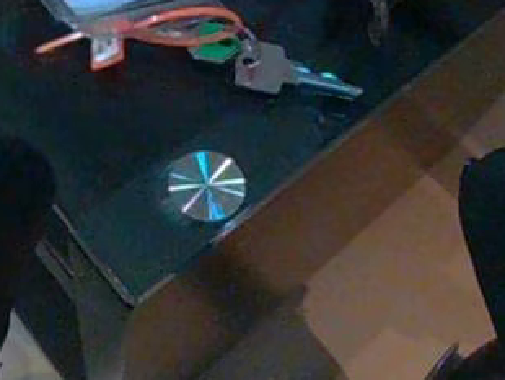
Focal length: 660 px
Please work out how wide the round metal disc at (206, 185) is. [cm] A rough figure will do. 3 centimeters.
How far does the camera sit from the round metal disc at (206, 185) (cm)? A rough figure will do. 26 centimeters.
